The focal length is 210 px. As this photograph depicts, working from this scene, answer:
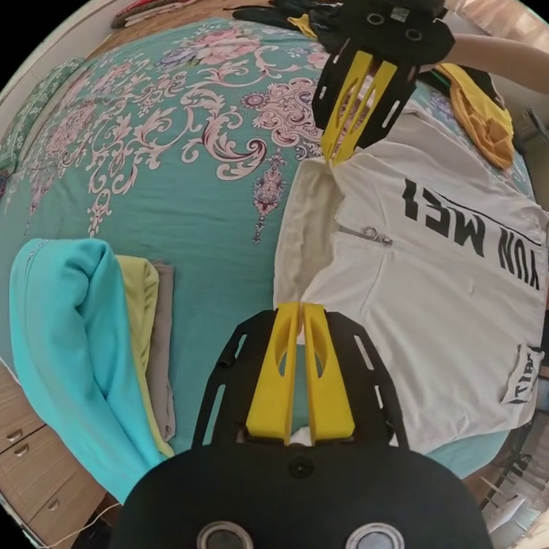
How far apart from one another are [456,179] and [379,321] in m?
0.372

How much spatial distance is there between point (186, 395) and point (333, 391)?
0.317 metres

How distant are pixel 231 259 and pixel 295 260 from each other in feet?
0.315

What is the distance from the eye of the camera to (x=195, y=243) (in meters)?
0.320

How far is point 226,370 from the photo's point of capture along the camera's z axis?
0.256ft

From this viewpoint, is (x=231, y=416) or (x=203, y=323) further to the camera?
(x=203, y=323)

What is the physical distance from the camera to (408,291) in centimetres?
29.3

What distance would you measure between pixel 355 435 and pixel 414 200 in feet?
1.299

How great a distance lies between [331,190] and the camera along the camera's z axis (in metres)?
0.313

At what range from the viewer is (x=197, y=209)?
0.327 meters

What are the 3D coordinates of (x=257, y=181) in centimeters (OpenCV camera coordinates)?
(-3.0, -15.1, 32.8)

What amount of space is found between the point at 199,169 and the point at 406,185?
0.365m

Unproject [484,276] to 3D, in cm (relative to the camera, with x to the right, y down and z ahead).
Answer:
(42.6, -1.6, 28.8)

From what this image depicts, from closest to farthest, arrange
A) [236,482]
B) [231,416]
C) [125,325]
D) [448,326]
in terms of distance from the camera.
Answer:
[236,482], [231,416], [125,325], [448,326]

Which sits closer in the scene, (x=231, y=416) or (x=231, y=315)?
(x=231, y=416)

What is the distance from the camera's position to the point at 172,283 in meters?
0.305

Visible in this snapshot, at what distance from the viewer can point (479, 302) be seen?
0.940 feet

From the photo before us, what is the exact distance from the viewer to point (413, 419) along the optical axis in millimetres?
258

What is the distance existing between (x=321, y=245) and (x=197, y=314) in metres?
0.212

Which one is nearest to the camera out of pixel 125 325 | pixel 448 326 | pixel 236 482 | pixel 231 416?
pixel 236 482

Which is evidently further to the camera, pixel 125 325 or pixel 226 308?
pixel 226 308

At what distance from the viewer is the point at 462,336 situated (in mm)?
278

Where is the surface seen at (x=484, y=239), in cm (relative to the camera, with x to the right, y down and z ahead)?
(42.6, -9.5, 29.0)
